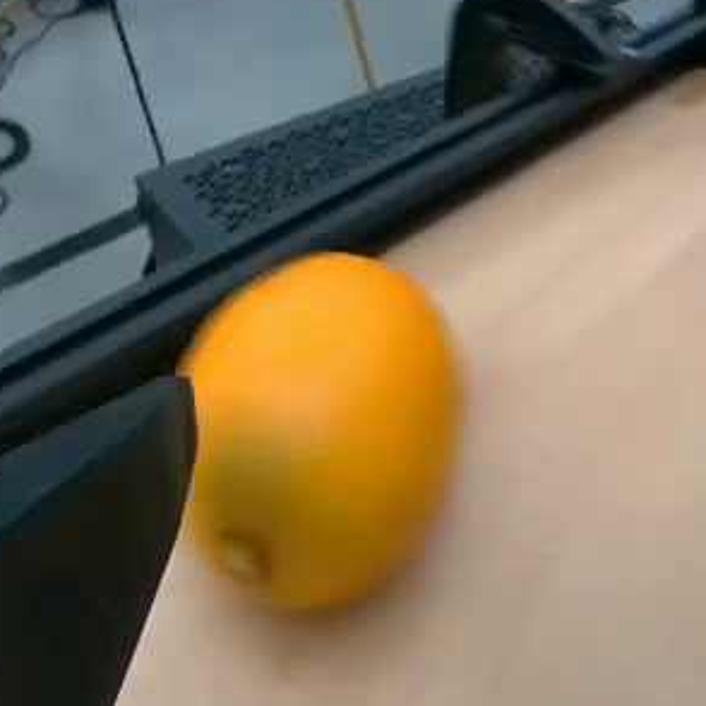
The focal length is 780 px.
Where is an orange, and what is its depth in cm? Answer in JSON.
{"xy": [320, 363], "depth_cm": 14.2}
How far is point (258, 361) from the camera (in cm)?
14.3
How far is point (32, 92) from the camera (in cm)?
209.7
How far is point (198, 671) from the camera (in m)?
0.150
